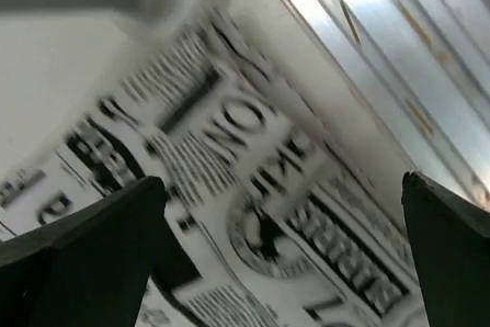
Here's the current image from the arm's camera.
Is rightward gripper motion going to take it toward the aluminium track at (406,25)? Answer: yes
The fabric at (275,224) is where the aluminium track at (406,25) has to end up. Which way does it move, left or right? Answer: left
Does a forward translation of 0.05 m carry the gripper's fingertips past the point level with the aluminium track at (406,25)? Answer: no
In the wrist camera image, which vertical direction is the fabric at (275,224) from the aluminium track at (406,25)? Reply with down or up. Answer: down
